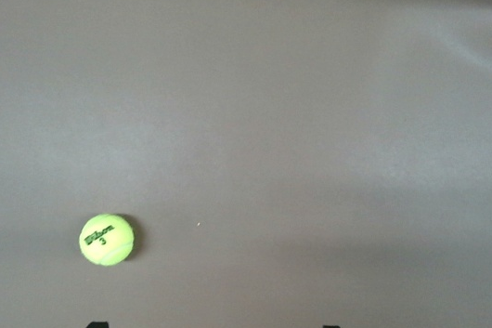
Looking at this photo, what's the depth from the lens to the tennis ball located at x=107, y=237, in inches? 18.0 inches from the camera.
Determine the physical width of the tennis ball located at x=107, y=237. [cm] I'd say 6.8 centimetres.
